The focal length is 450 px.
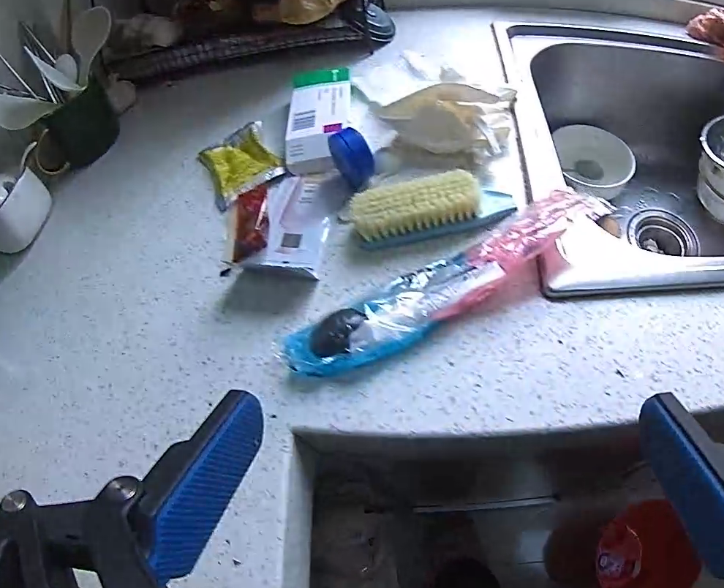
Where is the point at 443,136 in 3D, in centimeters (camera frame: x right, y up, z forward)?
(6.2, 12.5, 33.5)

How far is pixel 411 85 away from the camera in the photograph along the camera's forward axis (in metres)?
0.409

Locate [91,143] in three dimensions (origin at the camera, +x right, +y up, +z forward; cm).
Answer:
(-33.8, 16.9, 44.9)

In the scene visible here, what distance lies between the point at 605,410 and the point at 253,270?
252mm

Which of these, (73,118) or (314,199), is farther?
(73,118)

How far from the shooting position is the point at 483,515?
2.727ft

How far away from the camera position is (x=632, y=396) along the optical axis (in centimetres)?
21.9

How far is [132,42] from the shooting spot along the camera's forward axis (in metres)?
0.485

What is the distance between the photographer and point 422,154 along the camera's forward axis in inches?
14.00

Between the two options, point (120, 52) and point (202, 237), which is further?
point (120, 52)

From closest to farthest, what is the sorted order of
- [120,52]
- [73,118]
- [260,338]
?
[260,338] → [73,118] → [120,52]

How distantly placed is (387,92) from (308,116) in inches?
3.47

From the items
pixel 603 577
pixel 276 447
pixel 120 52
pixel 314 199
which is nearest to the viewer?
pixel 276 447

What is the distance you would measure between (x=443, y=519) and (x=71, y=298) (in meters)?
0.798

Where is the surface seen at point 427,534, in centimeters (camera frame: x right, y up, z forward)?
(11.5, -50.4, 83.0)

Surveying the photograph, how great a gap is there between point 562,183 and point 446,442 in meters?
0.219

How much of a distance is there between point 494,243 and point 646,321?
0.368ft

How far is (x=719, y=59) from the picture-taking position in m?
0.401

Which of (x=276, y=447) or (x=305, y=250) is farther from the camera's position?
(x=305, y=250)

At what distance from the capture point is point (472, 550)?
0.796 m

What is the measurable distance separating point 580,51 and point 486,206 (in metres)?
0.338

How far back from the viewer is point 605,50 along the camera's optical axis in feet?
1.467

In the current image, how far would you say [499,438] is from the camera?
9.14 inches
